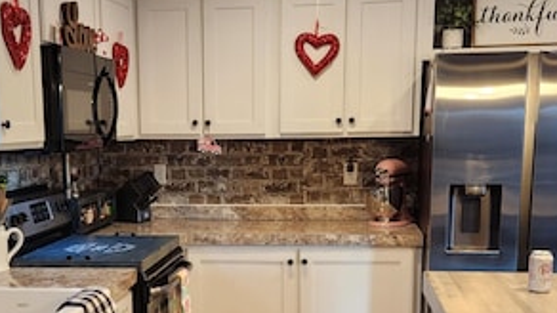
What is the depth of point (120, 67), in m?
3.908
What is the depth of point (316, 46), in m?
4.012
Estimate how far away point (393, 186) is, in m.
4.117
